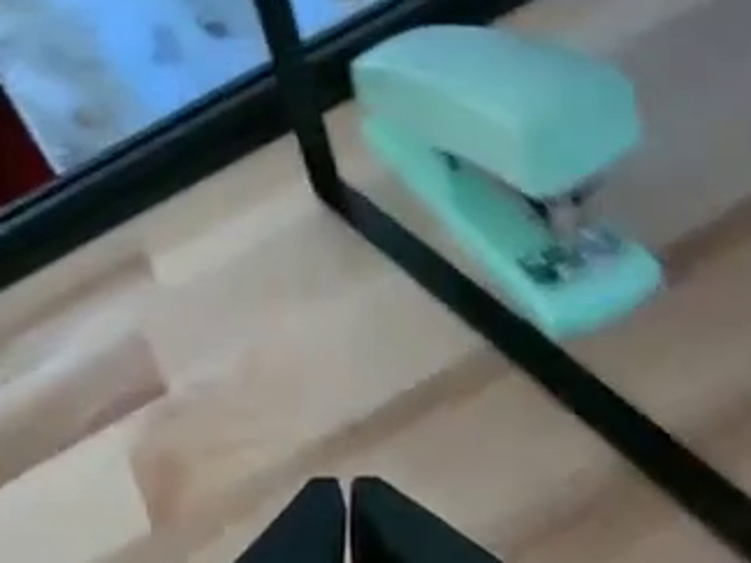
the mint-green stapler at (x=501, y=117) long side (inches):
4.0
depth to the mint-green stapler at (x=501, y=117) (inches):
6.9
